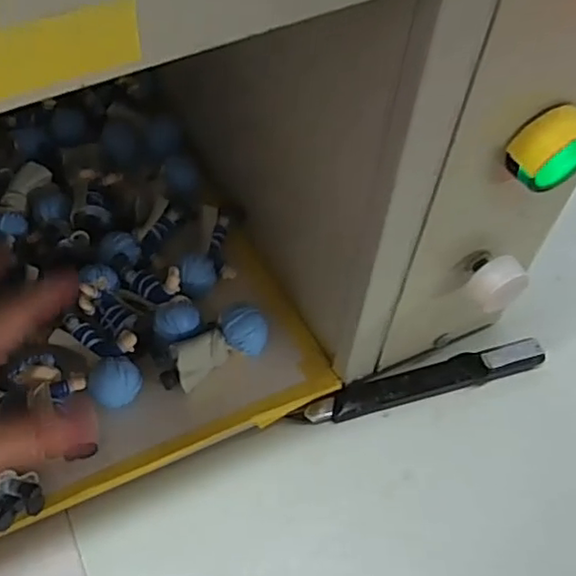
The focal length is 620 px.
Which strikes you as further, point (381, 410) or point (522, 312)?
point (522, 312)

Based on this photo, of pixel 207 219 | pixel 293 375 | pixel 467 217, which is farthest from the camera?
pixel 207 219

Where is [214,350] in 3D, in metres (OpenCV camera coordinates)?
(-0.040, 0.034, 0.320)

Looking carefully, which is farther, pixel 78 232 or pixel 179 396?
pixel 78 232

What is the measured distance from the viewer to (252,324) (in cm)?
32.1

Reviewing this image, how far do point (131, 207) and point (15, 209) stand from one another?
0.07 metres

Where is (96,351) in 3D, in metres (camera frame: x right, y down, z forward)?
(-0.100, 0.033, 0.309)

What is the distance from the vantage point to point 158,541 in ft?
0.93

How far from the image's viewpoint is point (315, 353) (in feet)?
1.11

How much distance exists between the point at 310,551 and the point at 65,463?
0.416 feet

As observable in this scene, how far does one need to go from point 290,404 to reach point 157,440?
7.3 centimetres

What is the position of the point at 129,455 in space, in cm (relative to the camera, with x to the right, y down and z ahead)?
(-8.0, 8.5, 29.8)

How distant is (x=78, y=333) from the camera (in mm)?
316

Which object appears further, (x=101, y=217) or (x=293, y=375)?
(x=101, y=217)

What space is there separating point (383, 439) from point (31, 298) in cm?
19.4

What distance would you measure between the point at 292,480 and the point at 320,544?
0.111 ft

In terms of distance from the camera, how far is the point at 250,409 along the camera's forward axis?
1.053ft

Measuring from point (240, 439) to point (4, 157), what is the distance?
0.825 feet

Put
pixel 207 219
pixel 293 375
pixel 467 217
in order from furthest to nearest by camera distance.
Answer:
pixel 207 219 > pixel 293 375 > pixel 467 217

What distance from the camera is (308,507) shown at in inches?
11.78

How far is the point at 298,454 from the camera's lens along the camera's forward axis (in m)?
0.32

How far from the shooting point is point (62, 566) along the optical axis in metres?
0.27

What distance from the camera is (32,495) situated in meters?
0.27
